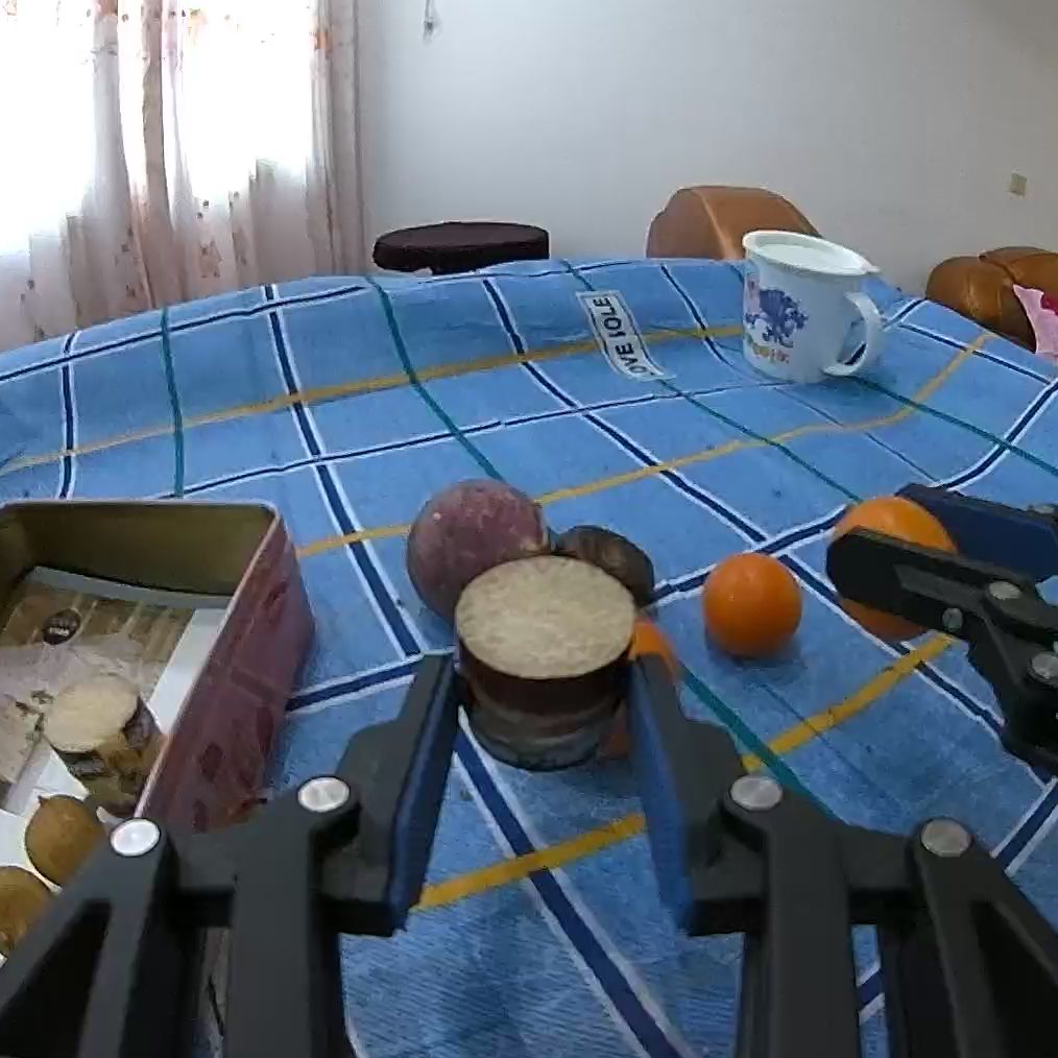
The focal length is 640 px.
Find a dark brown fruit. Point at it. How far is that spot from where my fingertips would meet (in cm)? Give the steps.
Where the fingertips would meet: pixel (540, 678), depth ≈ 13.1 cm
Dark brown fruit: pixel (608, 549), depth ≈ 22.5 cm
Forward = object depth - fingertip depth = 22.5 - 13.1 = 9.4 cm
Right of the fingertips ≈ 2.4 cm
Down from the fingertips ≈ -2.2 cm
Total distance = √(forward² + right² + down²) = √(9.4² + 2.4² + (-2.2)²) = 9.9 cm
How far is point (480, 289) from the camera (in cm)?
42.8
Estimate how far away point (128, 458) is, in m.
0.317
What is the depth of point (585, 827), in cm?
15.5
